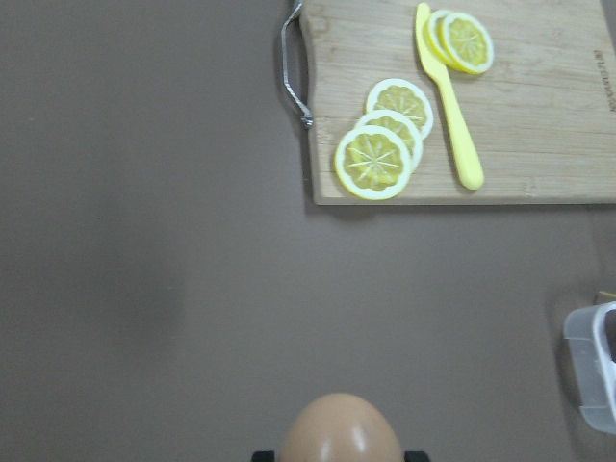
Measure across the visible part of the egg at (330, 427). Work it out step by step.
True span: about 3.6 cm
Edge pixels: (291, 427), (391, 427)
Span in pixels = 391 - 291 = 100 px
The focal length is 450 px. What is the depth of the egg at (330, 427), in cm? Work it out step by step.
Distance = focal length * true span / span in pixels = 450 * 3.6 / 100 = 16.2 cm
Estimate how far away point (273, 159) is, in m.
0.335
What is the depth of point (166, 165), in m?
0.312
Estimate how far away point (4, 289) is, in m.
0.265
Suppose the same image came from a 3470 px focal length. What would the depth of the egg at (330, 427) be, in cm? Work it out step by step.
Distance = focal length * true span / span in pixels = 3470 * 3.6 / 100 = 124.9 cm
